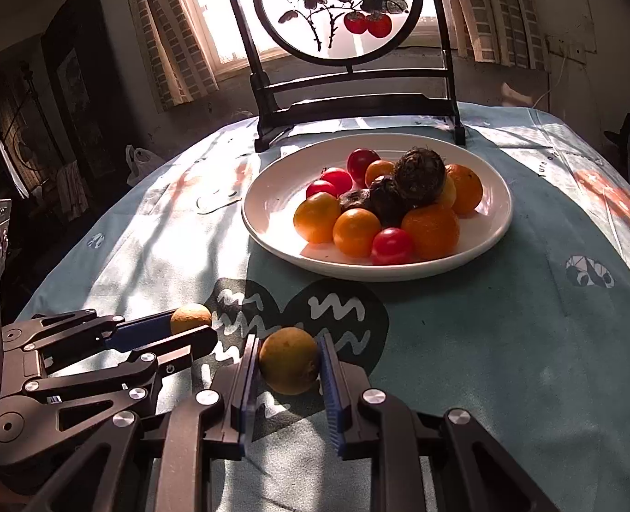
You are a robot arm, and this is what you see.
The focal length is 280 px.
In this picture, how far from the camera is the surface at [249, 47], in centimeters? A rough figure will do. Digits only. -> 41
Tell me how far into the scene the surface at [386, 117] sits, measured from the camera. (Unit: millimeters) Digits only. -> 512
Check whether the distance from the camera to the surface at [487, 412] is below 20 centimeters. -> yes
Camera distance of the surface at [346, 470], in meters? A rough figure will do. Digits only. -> 0.11
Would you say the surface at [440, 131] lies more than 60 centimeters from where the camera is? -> no
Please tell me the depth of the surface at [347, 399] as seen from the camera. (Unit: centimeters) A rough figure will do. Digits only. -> 8
